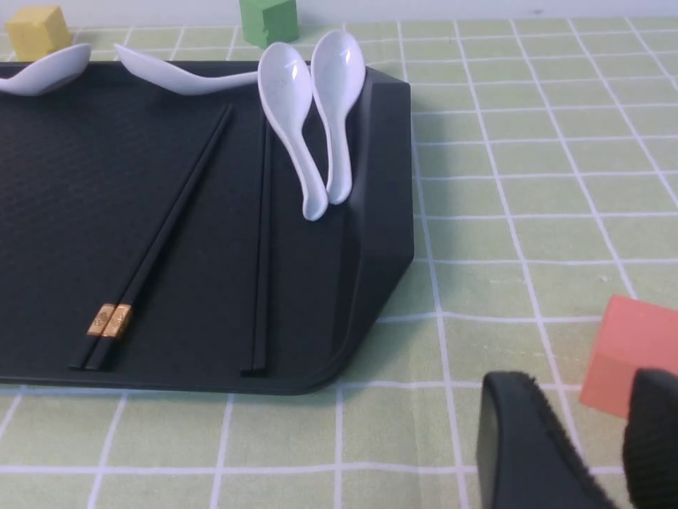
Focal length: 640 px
What depth does the camera see the spot at (7, 459) at? No need to be exact.
27 centimetres

Which one's further back, the spot at (466, 188) or the spot at (589, 283)?
the spot at (466, 188)

Find the depth of the spot at (254, 26). No need to be exact.
56 centimetres

Tell me the distance between the camera and the spot at (578, 173). No need to be exact.
42 centimetres

How far would I have to move to get from the spot at (254, 26) to the spot at (589, 283) in a straight line? No need to be exact.
37 centimetres

What is the distance between the camera and the spot at (285, 252)? No need to be exact.
36 centimetres

Work out how far the spot at (549, 21) is from the camera's viewpoint. No need to be exact.
59 centimetres

Please determine how far apart the spot at (285, 252) and the spot at (7, 459) are. No need to be exact.
17 centimetres

